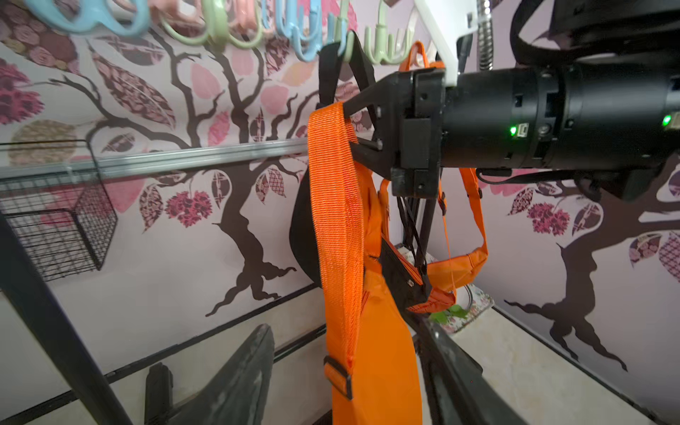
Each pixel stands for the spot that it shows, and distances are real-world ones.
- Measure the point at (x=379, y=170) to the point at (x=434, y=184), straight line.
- about 48 millimetres
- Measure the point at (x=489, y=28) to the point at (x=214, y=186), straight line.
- about 545 millimetres
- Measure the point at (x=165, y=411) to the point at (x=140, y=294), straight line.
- about 223 millimetres
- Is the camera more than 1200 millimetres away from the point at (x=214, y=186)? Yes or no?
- no
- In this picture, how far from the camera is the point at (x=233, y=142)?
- about 520 millimetres
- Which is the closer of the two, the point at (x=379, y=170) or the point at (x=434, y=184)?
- the point at (x=434, y=184)
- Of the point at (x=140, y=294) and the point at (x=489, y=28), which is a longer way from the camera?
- the point at (x=140, y=294)
